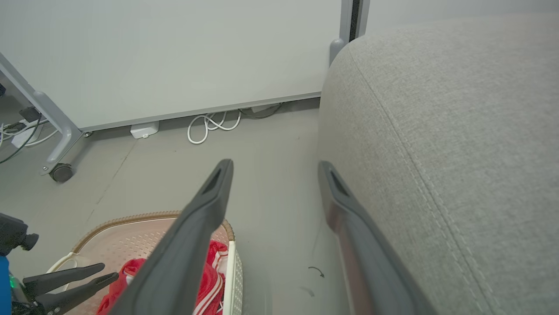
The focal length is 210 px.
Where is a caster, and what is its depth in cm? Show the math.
Location: (61, 173)
Opposite edges: (54, 180), (69, 165)
Apparent size = sqrt((69 - 54)**2 + (180 - 165)**2) = 21 px
Real size ~ 6.4 cm
Depth = focal length * real size / apparent size = 210 * 6.4 / 21 = 64.0 cm
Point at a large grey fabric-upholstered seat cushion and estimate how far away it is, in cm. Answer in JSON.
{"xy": [439, 125], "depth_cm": 17.2}
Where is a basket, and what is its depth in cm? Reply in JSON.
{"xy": [123, 239], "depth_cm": 39.7}
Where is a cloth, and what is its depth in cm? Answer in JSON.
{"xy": [212, 283], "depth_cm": 34.9}
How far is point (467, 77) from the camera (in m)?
0.194
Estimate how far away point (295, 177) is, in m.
0.587
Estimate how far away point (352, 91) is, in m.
0.273
